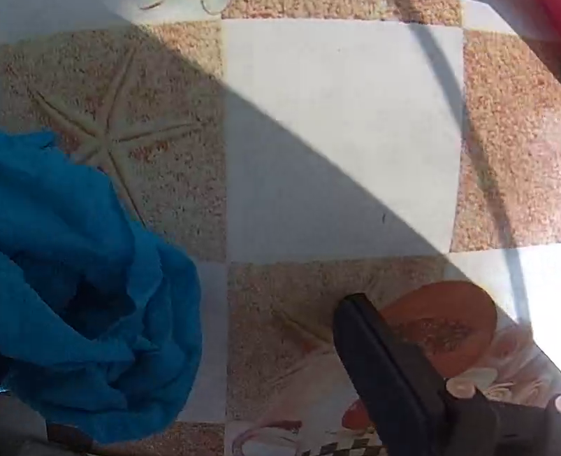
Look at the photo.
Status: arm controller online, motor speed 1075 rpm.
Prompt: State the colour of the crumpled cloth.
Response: The crumpled cloth is blue.

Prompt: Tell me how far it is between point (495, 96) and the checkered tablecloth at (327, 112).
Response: 0.052 m

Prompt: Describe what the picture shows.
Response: A black gripper reaches over a partly shaded tablecloth with tan and white squares and printed pictures, with a crumpled blue cloth lying on the left.

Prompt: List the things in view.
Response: In view are a blue cloth, a checkered tablecloth with a starfish print, and part of a black gripper.

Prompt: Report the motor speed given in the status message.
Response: 1075 rpm

